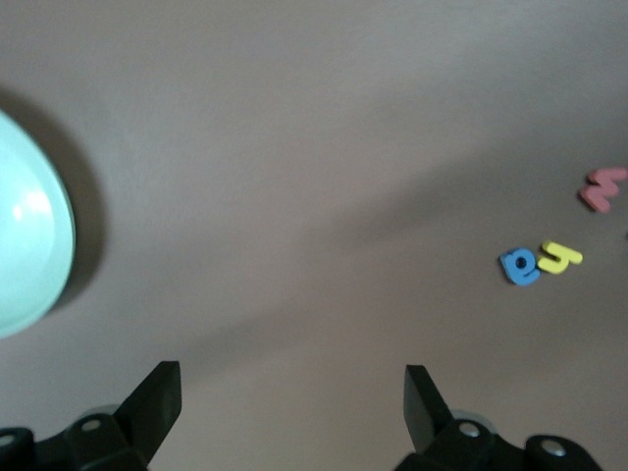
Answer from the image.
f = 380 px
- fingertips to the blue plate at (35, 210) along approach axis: 0.139 metres
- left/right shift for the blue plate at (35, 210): left: 0.211 metres
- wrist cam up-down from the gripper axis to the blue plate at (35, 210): up: 0.073 metres
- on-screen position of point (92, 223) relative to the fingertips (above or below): above
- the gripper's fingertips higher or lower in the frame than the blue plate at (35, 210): lower
